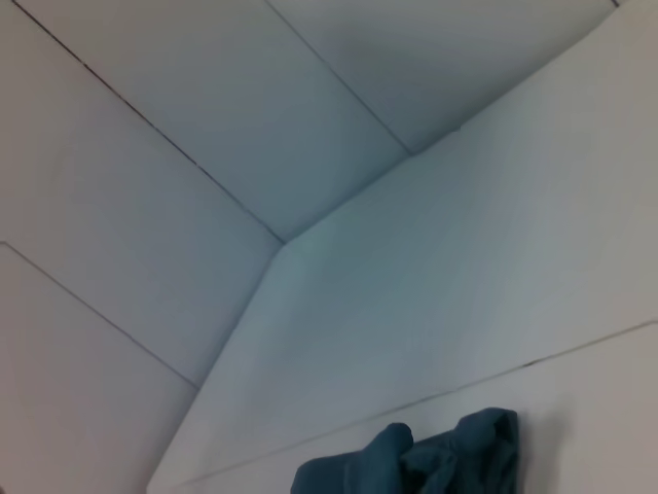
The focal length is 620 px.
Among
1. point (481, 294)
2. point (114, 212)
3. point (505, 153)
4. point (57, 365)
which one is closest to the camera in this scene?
point (481, 294)

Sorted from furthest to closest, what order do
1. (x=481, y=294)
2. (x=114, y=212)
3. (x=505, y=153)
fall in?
(x=114, y=212) > (x=505, y=153) > (x=481, y=294)

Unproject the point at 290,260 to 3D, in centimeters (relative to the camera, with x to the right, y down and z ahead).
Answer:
(-8.6, 2.1, 120.6)

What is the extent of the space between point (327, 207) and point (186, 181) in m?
0.27

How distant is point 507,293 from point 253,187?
731 mm

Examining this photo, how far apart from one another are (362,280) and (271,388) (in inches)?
7.46

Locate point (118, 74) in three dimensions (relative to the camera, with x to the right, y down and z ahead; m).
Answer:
(-0.382, -0.310, 1.111)

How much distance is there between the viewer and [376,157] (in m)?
1.10

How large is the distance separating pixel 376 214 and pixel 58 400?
1.818 feet

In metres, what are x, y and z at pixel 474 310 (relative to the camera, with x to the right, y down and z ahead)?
(0.133, 0.057, 0.594)

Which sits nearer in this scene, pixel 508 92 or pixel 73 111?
pixel 508 92

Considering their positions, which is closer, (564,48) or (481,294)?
(481,294)

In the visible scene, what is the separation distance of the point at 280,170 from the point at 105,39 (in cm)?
36.9

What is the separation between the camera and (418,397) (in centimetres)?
56.1

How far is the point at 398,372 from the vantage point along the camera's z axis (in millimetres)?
619

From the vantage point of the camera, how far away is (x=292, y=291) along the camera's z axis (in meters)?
1.06

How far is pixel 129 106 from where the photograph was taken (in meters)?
1.15

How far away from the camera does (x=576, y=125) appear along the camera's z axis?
0.71m

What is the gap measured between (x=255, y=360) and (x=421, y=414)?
46.1cm

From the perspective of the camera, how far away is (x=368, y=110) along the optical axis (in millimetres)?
1041

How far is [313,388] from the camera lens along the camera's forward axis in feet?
2.42

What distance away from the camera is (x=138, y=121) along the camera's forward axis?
3.792ft

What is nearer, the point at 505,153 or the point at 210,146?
the point at 505,153
